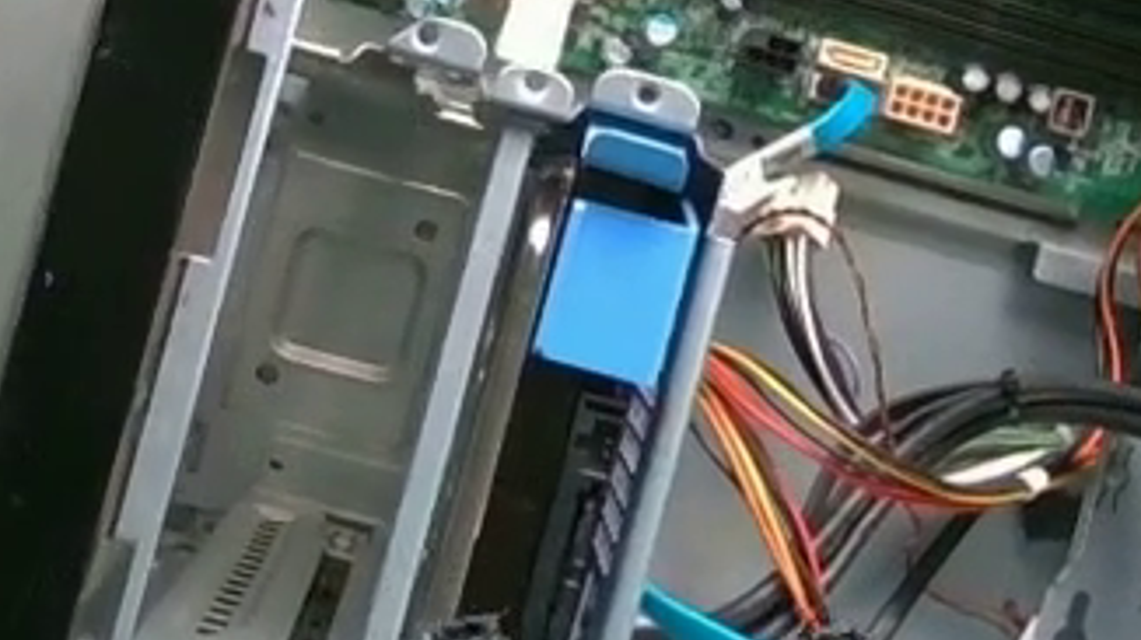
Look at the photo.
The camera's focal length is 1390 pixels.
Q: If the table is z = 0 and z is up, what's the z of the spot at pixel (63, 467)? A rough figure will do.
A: 177 millimeters
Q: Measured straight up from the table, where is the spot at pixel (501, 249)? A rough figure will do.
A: 153 millimeters
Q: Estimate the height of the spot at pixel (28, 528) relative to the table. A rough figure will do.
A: 178 millimeters
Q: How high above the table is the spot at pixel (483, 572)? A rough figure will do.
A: 154 millimeters
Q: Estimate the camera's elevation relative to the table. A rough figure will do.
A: 384 millimeters
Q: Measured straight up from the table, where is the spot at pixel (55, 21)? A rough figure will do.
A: 0 millimeters
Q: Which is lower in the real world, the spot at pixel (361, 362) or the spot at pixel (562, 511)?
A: the spot at pixel (361, 362)
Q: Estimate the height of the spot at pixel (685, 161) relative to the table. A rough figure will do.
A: 164 millimeters
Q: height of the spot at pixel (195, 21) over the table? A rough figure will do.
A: 176 millimeters
